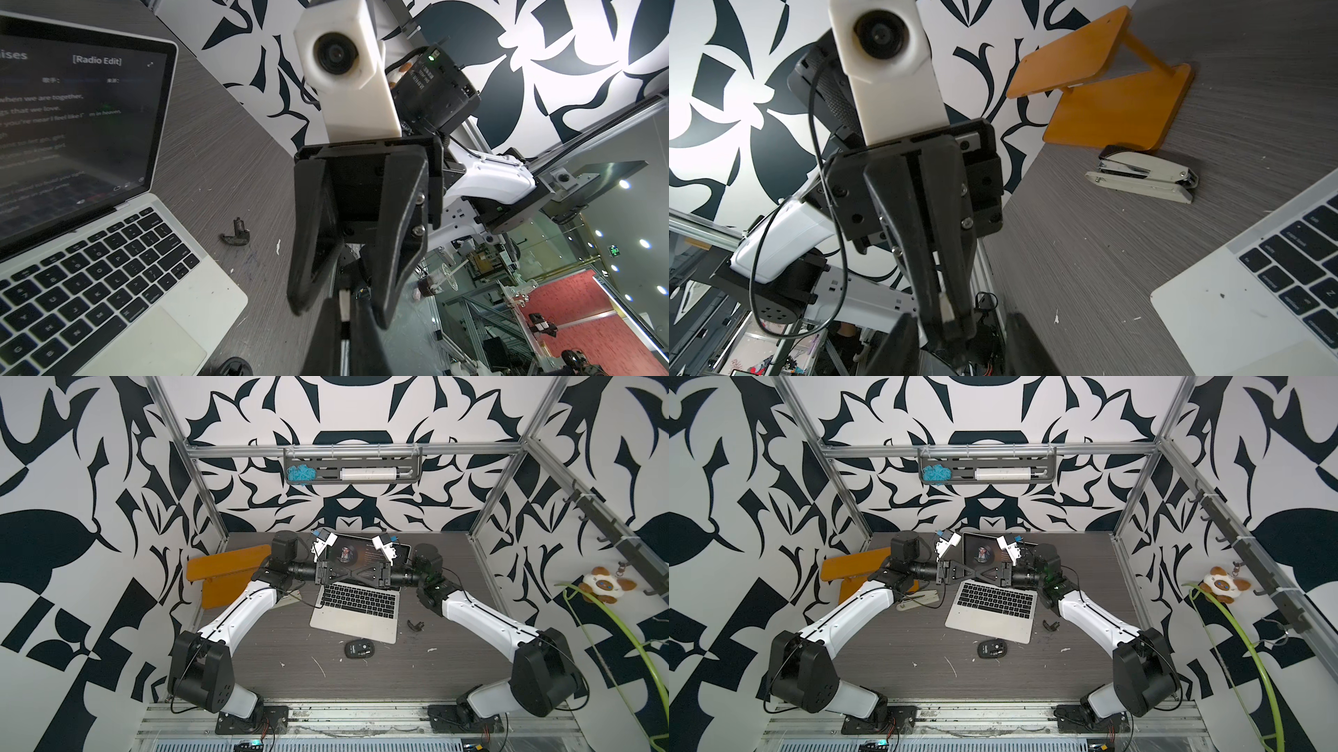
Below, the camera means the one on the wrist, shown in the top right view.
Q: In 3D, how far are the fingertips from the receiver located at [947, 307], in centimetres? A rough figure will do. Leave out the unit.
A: 1
